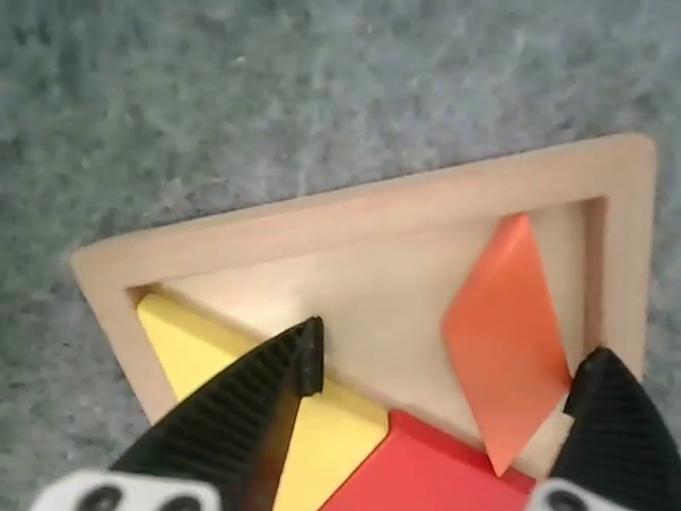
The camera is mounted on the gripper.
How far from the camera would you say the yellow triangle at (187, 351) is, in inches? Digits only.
5.2
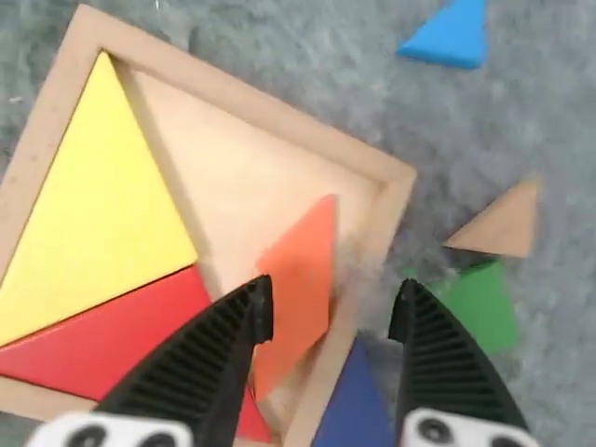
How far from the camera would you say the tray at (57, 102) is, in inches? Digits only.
5.3
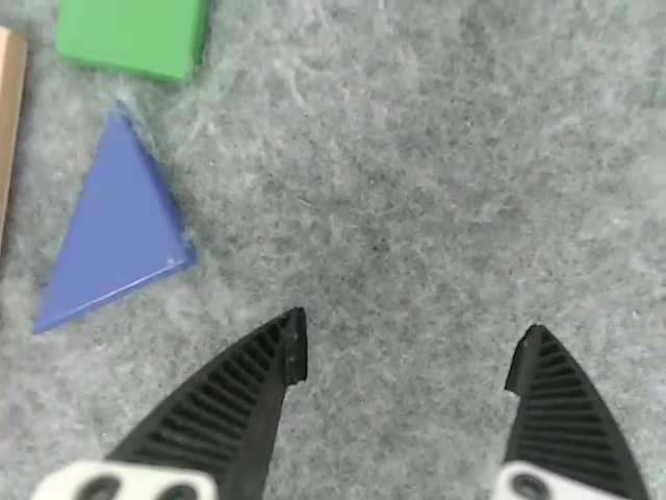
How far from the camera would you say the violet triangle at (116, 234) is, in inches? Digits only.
5.3
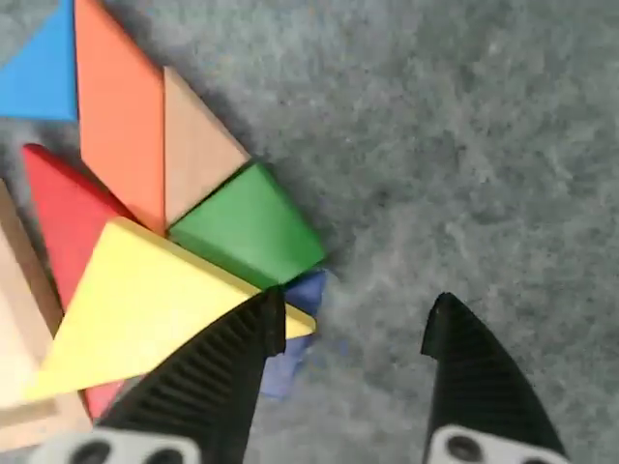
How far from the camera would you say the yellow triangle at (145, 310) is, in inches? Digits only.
5.7
